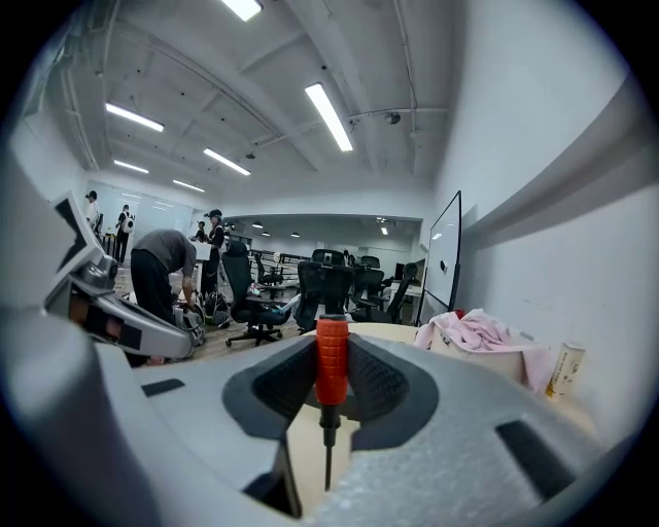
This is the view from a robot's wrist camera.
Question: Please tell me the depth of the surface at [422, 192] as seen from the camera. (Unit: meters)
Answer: ~2.68 metres.

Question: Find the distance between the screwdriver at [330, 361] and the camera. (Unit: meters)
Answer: ~0.10 metres.

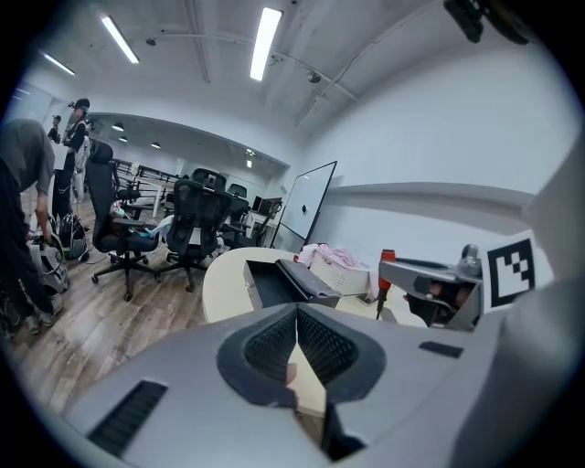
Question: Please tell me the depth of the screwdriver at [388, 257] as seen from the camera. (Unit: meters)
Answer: ~0.18 metres.

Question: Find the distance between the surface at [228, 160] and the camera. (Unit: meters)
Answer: ~4.44 metres.

